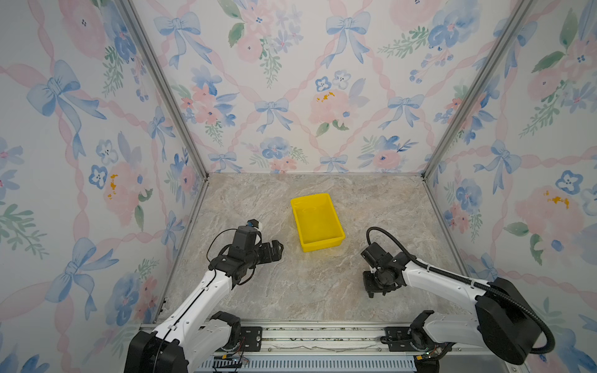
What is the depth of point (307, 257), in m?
0.939
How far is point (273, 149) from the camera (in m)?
1.145
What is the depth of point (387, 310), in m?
0.815
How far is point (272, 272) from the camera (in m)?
0.901
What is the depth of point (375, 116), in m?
1.004
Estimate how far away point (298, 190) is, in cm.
116.2
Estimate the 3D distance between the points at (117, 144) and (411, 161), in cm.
121.6
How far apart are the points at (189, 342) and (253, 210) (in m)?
0.677
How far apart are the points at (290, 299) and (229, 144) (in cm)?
75.2
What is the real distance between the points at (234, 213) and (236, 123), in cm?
40.4
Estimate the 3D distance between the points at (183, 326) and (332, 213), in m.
0.679
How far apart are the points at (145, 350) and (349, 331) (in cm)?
60.5
